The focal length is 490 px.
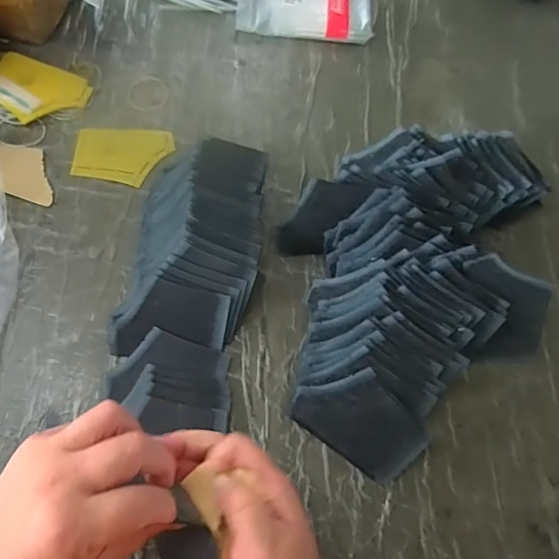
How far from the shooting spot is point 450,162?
50.4 cm

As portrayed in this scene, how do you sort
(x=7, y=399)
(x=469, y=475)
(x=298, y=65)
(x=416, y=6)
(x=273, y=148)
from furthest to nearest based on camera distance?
(x=416, y=6) > (x=298, y=65) > (x=273, y=148) > (x=469, y=475) > (x=7, y=399)

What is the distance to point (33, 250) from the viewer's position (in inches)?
18.05

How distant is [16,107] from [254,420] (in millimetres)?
422

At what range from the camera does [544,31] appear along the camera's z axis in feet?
2.275

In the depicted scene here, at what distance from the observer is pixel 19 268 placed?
0.445 meters

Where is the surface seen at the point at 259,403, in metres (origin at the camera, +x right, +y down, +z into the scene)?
(-0.020, 0.112, 0.433)

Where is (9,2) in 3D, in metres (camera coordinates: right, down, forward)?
(-0.296, -0.302, 0.509)

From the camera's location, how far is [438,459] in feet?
1.451

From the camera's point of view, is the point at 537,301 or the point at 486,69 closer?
the point at 537,301

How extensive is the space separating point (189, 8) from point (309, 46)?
160mm

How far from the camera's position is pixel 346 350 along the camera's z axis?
17.24 inches

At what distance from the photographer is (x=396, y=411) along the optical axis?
1.380 ft

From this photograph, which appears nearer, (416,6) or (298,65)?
(298,65)

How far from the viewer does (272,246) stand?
0.509 metres

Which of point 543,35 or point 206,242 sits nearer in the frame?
point 206,242

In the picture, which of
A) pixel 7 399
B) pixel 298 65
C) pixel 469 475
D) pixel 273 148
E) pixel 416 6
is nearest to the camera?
pixel 7 399

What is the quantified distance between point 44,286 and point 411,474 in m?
0.377

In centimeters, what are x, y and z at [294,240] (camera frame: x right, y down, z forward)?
(1.2, -3.8, 50.2)

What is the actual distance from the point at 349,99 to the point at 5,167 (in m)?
0.400

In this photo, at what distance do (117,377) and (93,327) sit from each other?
0.055 meters

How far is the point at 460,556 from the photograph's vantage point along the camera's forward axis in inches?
16.06

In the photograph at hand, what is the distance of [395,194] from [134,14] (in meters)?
0.409
